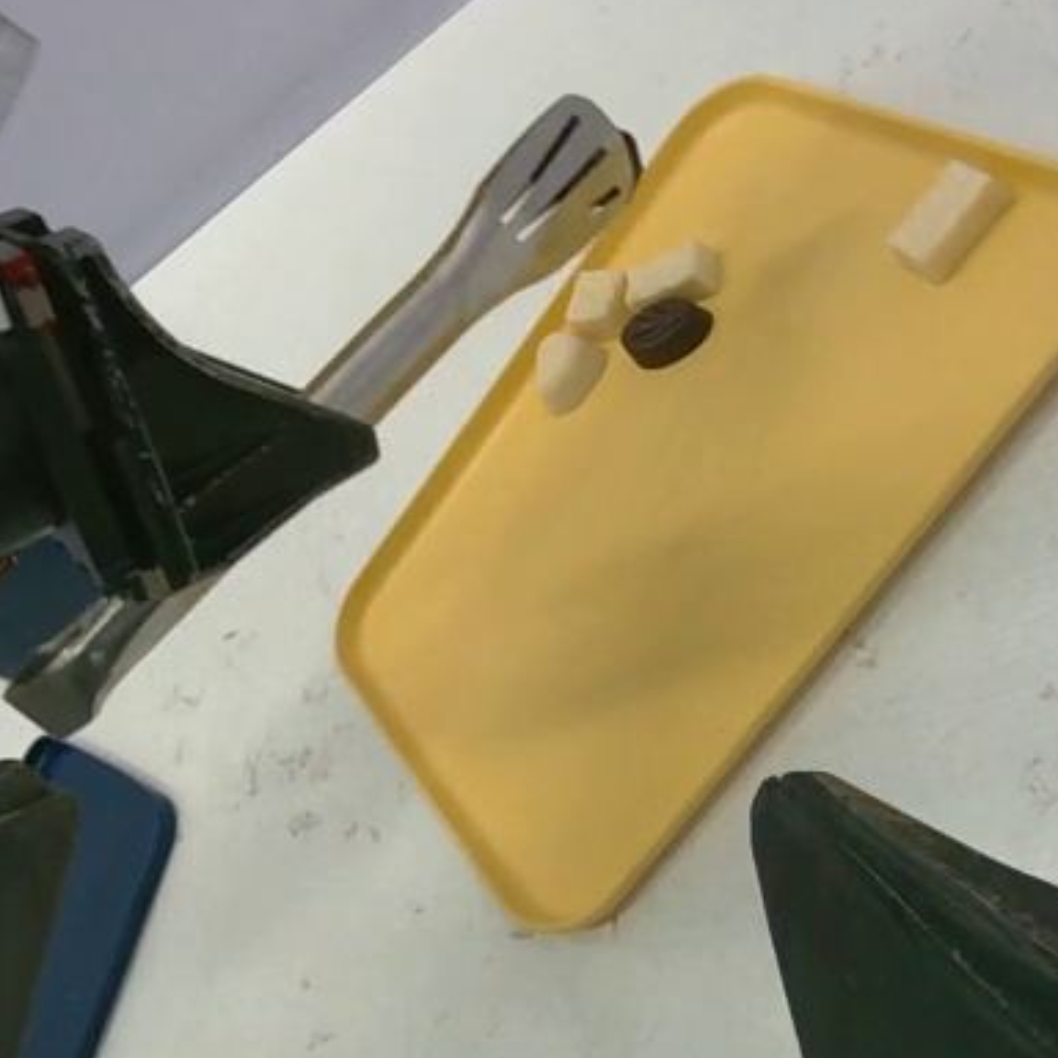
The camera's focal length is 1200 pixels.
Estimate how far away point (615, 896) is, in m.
0.404
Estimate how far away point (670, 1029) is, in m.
0.382
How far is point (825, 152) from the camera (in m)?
0.453
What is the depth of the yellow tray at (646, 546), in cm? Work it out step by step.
Actual size ~ 30.8 cm
Edges: (428, 791), (958, 136)
Size in the image = sqrt((958 - 428)**2 + (791 - 136)**2) = 843 px
Depth = focal length * actual size / size in the image = 1200 * 30.8 / 843 = 43.8 cm
